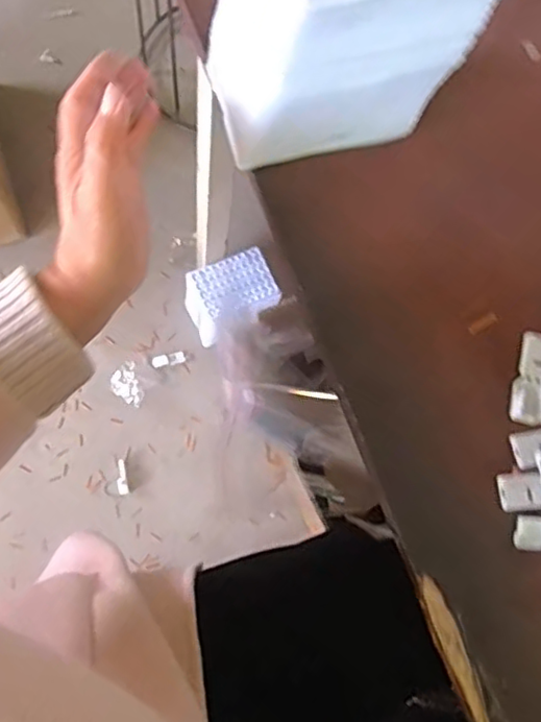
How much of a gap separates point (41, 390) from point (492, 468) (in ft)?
0.927

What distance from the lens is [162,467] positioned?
3.593 ft

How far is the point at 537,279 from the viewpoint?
456mm

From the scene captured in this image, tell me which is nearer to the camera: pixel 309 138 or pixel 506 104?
pixel 309 138

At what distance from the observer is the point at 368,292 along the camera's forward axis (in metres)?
0.472

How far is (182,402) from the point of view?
1.130 meters

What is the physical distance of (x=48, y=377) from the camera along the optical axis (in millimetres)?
388

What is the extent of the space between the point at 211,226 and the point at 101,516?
1.631 feet

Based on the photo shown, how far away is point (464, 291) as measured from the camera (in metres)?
0.460

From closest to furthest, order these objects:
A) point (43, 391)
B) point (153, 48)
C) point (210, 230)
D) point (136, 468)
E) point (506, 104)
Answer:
1. point (43, 391)
2. point (506, 104)
3. point (210, 230)
4. point (136, 468)
5. point (153, 48)

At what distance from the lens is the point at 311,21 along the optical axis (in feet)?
1.081

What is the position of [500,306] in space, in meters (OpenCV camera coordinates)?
(0.154, -0.037, 0.453)

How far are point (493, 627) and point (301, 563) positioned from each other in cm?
19.9

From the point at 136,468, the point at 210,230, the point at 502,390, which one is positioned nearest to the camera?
the point at 502,390

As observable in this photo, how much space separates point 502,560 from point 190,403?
0.772 meters

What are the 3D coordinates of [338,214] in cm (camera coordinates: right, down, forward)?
(4.8, -10.4, 46.9)

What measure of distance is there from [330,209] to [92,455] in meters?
0.758

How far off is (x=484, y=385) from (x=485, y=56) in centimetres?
25.5

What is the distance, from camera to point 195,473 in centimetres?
109.4

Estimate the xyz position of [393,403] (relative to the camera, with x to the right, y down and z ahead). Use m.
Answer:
(0.084, 0.028, 0.462)

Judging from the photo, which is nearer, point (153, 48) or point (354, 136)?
point (354, 136)

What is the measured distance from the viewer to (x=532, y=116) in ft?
1.637

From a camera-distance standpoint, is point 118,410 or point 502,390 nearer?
point 502,390
